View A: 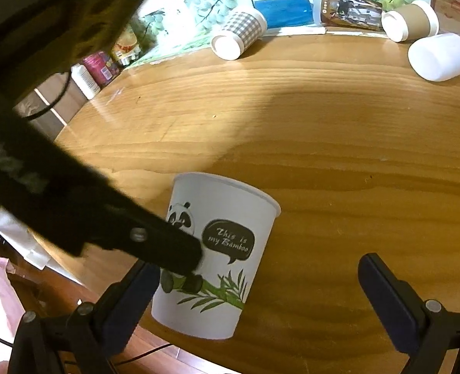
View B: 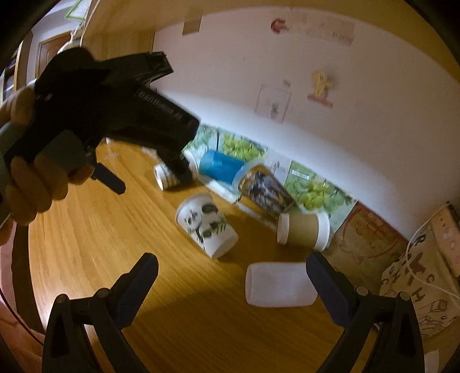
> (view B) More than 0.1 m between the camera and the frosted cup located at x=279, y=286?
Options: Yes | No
Yes
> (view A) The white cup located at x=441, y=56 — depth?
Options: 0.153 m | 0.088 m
0.153 m
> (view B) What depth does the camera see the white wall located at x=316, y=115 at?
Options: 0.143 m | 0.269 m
0.269 m
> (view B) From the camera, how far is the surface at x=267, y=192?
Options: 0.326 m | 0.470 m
0.326 m
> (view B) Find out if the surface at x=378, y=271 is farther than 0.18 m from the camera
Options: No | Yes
Yes
